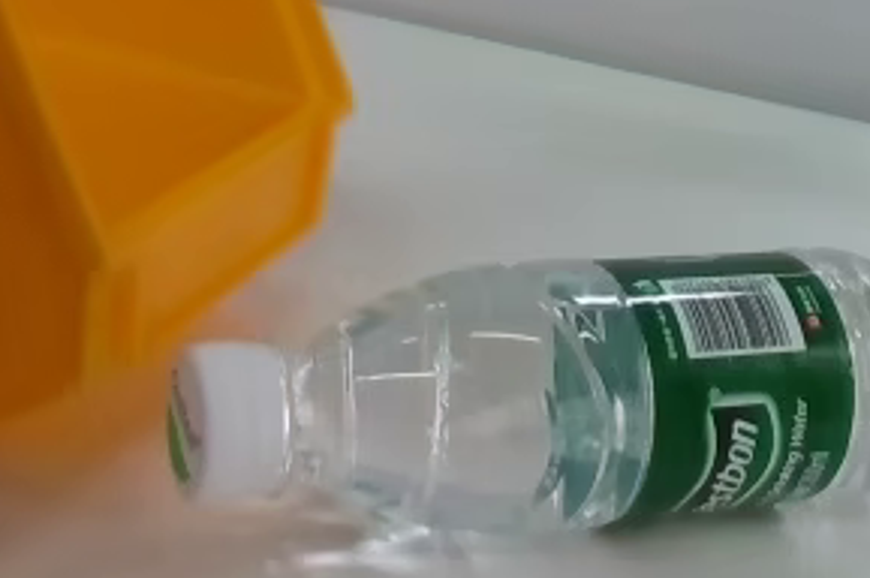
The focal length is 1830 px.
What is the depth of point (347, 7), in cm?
85.7
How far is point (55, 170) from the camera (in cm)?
37.8
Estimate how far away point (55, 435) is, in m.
0.43
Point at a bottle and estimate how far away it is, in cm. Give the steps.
Pixel: (540, 392)
Edges: (546, 262), (557, 527)
Size in the image = sqrt((557 - 546)**2 + (527 - 262)**2) = 265 px
Real size ~ 5.8 cm
Distance = focal length * real size / size in the image = 1830 * 5.8 / 265 = 40.1 cm
